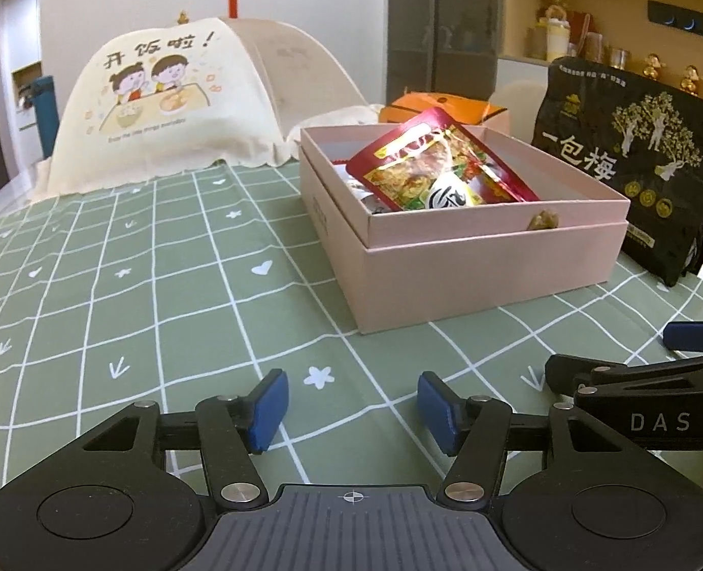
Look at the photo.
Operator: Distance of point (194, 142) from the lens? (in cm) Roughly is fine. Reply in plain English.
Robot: The z-distance from the camera to point (194, 142) is 42 centimeters.
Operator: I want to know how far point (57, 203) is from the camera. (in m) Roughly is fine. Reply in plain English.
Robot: Point (57, 203) sits 0.37 meters from the camera.
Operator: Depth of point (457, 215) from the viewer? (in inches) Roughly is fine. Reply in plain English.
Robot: From the lens, point (457, 215) is about 7 inches away.
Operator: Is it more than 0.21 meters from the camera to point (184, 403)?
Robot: no
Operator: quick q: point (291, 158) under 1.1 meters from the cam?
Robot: yes
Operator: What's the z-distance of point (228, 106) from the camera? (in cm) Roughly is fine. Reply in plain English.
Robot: The camera is separated from point (228, 106) by 43 centimeters.
